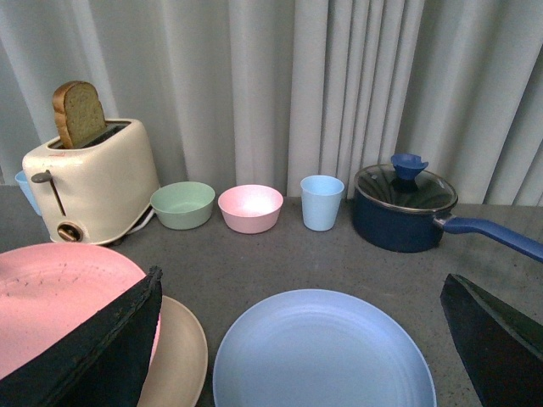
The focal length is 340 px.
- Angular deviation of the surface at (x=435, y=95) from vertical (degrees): 1
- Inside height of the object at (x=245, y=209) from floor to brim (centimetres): 4
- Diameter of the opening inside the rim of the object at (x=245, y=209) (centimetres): 11
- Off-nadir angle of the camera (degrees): 59
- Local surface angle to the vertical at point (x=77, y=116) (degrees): 1
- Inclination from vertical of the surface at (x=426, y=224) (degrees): 1
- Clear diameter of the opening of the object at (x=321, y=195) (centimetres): 7
